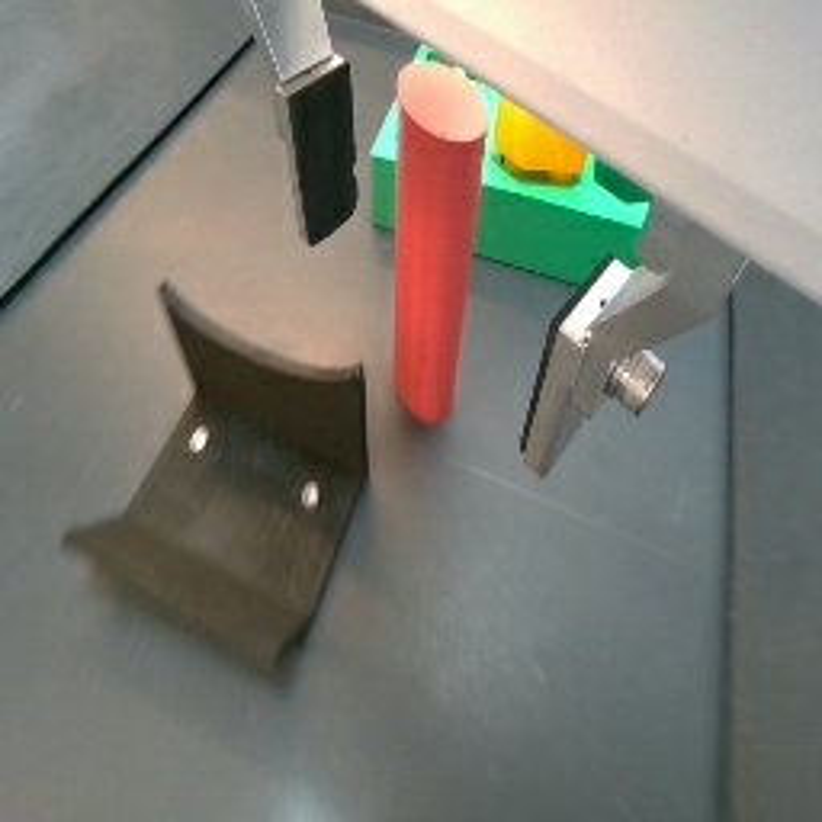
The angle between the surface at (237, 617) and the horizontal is 49 degrees.
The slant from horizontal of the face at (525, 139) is 82 degrees.
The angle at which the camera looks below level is 54 degrees.
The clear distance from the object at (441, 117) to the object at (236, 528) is 3.9 cm.
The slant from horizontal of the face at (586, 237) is 90 degrees.
